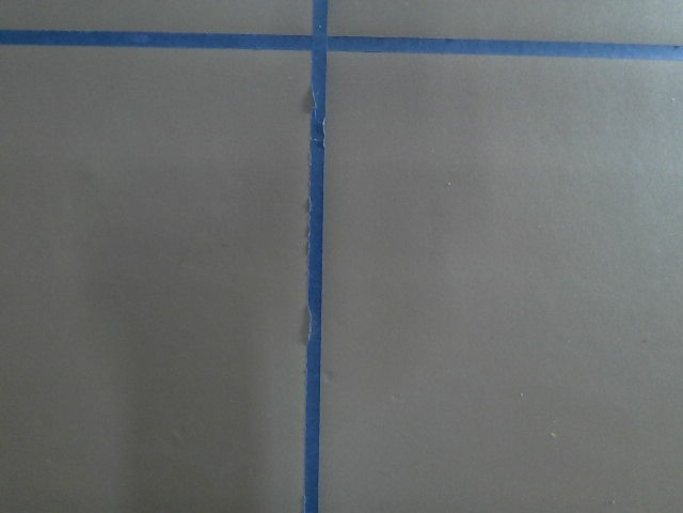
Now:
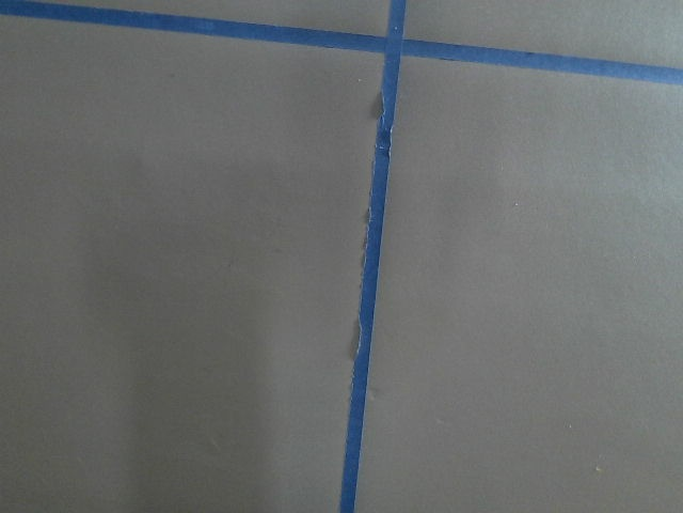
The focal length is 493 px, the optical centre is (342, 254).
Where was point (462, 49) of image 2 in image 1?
[384, 41]
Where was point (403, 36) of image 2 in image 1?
[328, 33]
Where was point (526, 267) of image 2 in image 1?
[465, 243]
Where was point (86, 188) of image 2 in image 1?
[39, 200]
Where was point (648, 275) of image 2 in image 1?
[583, 241]
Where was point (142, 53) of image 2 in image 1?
[83, 69]
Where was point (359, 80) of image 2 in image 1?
[289, 78]
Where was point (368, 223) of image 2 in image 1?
[309, 213]
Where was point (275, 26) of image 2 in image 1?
[206, 33]
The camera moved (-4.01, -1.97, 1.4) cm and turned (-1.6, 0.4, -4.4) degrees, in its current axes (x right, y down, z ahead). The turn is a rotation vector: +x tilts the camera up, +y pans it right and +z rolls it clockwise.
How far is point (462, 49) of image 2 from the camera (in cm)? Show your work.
In image 1: (384, 41)
Lens distortion: small
With the camera's turn undone = (384, 41) rotated by (1.6, -0.4, 4.4) degrees = (398, 28)
Shift in x = 398 − 462 = -64 px
Pixels from centre = 398 − 342 = 56 px
Depth = (focal length × move right − pixels from centre × move ahead) ÷ shift = (493 × (-4.01) − 56 × 1.4) ÷ (-64) = (-1976.93 − 78.4) ÷ (-64) = -2055.33 ÷ (-64) = 32.1 cm
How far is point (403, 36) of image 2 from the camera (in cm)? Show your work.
In image 1: (328, 33)
Lens distortion: small
With the camera's turn undone = (328, 33) rotated by (1.6, -0.4, 4.4) degrees = (342, 16)
Shift in x = 342 − 403 = -61 px
Pixels from centre = 342 − 342 = 0 px
Depth = (focal length × move right − pixels from centre × move ahead) ÷ shift = (493 × (-4.01) − 0 × 1.4) ÷ (-61) = (-1976.93 − 0) ÷ (-61) = -1976.93 ÷ (-61) = 32.4 cm
